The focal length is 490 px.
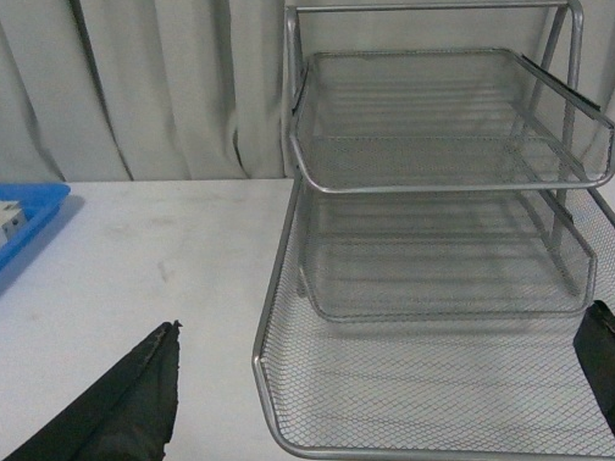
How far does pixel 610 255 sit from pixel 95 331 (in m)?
0.454

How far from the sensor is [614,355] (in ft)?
0.285

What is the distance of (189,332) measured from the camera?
0.465m

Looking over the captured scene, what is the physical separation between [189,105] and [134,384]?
1.954ft

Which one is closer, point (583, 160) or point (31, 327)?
point (583, 160)

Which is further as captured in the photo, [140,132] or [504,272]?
[140,132]

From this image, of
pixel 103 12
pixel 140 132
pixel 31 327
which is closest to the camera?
pixel 31 327

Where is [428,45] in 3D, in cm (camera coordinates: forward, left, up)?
(59.1, -15.0, 22.9)

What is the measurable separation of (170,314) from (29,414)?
0.141 m

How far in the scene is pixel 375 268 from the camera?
20.75 inches

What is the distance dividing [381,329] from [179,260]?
248 mm

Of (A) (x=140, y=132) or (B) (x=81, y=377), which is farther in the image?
(A) (x=140, y=132)

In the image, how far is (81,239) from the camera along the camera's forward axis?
1.985 ft

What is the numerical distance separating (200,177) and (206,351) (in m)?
0.330

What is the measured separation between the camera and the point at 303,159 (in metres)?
0.368

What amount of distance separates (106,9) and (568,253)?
0.566 metres

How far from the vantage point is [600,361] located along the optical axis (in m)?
0.091

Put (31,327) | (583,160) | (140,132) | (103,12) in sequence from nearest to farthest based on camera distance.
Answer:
(583,160), (31,327), (103,12), (140,132)

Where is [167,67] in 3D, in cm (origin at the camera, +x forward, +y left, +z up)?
(60.0, 17.3, 20.3)

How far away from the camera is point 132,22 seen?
57.7 centimetres

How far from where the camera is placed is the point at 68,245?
597 mm

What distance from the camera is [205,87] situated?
2.022 ft

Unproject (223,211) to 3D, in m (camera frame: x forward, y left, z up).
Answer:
(0.642, 0.110, 0.025)
